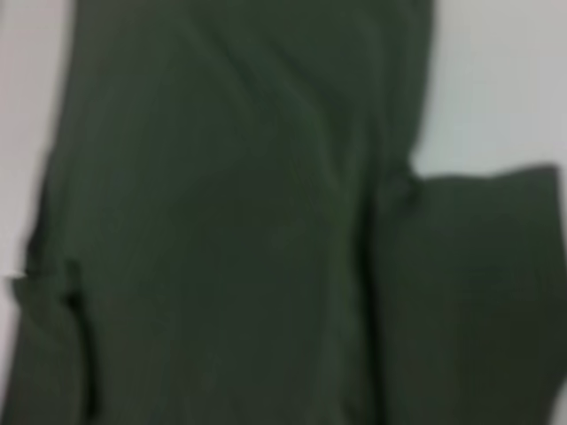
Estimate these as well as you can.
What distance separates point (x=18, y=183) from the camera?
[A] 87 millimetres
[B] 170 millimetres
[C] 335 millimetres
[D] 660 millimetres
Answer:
[D] 660 millimetres
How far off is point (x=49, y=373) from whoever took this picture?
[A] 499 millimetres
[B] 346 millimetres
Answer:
[A] 499 millimetres
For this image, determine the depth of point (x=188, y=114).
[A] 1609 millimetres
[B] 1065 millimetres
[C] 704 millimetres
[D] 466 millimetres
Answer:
[D] 466 millimetres
